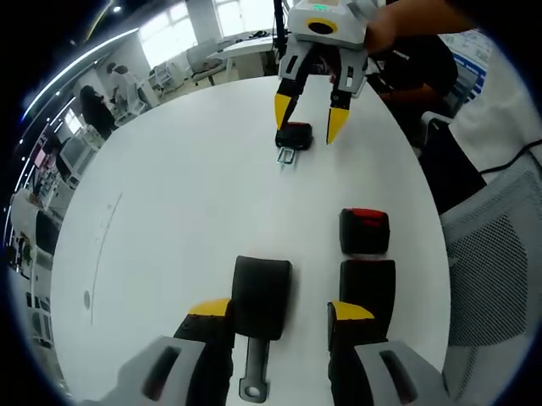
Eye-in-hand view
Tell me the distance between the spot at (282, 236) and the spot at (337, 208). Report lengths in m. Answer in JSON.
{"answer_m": 0.069}
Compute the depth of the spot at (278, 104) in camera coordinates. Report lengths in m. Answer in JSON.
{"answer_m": 0.191}
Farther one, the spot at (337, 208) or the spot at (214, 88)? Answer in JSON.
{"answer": "spot at (214, 88)"}
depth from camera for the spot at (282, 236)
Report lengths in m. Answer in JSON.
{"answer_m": 0.185}
